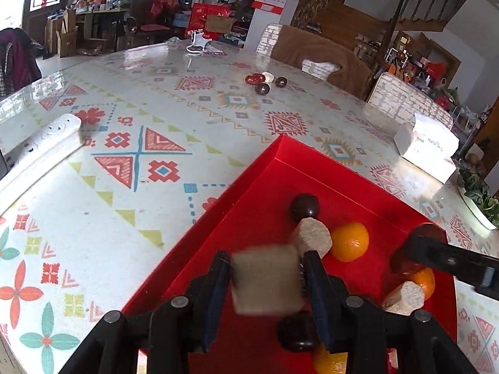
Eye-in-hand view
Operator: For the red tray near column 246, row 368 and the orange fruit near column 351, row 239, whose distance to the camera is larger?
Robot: orange fruit
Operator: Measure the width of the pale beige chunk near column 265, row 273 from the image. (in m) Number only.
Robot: 0.034
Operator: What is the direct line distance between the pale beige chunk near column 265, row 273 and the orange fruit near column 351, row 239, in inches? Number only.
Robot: 3.6
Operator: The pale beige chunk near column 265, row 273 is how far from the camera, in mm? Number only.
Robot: 112
